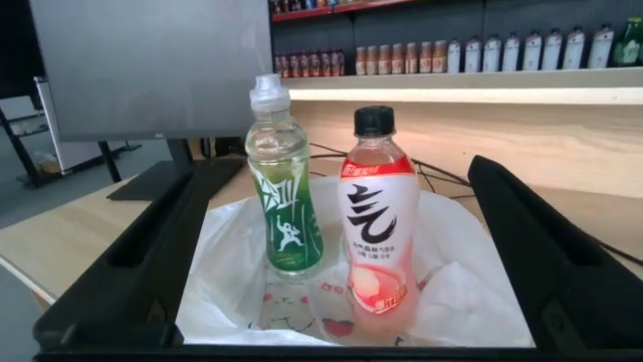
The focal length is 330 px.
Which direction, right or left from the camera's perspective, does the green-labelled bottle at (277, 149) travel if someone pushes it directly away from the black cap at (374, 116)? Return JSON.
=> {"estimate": "left"}
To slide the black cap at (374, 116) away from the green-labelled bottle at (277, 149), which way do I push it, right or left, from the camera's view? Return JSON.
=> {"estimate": "right"}
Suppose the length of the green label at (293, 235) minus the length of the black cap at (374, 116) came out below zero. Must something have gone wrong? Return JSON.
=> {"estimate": "yes"}
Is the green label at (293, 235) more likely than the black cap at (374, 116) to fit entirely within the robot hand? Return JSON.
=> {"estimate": "no"}
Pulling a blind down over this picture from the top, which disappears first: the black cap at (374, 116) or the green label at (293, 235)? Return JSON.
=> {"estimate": "the black cap"}
